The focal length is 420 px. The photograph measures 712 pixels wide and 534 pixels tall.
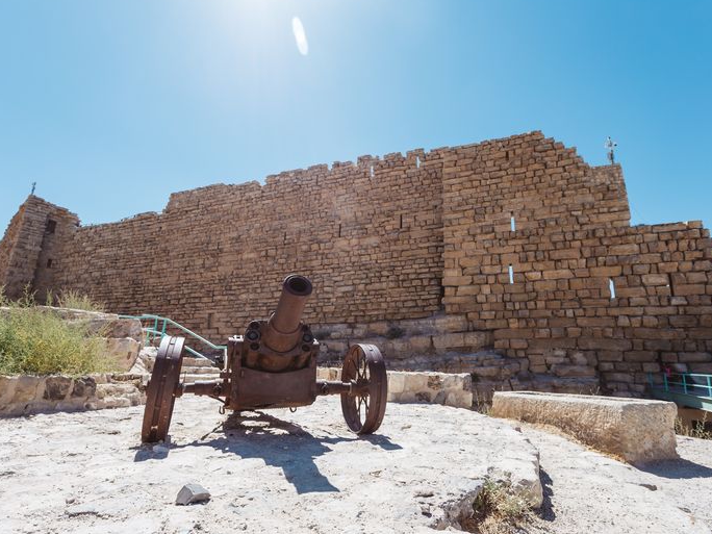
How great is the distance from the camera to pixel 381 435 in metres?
3.45

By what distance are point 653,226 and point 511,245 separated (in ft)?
8.69

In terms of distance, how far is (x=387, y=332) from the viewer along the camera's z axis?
31.9 feet

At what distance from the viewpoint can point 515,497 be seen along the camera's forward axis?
2.20 metres

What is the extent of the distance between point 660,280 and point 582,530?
24.6ft

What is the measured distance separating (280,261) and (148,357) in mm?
6113

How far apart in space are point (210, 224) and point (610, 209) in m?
11.0

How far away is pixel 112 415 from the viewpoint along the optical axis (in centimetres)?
412

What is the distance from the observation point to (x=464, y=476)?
2.26m

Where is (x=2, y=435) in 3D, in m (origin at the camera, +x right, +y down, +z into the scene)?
(-2.64, 1.26, 3.16)

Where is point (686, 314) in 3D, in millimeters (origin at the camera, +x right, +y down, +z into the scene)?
(6150, 888, 7689)

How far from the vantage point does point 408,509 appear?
1.78m

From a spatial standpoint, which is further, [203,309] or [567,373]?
[203,309]

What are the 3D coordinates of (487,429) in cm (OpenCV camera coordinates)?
(119, 146, 376)

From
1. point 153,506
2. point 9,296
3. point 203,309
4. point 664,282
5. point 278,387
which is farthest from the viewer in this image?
point 9,296

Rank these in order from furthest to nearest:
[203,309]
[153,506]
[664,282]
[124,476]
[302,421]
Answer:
[203,309] → [664,282] → [302,421] → [124,476] → [153,506]

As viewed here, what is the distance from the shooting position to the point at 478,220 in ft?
31.1

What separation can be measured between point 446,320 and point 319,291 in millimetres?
3593

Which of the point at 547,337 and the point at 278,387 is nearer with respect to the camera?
the point at 278,387

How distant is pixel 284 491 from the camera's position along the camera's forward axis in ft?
6.62

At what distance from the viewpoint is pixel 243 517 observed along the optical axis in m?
1.70

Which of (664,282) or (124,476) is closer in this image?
(124,476)

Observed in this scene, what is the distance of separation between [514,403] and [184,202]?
12.5 metres
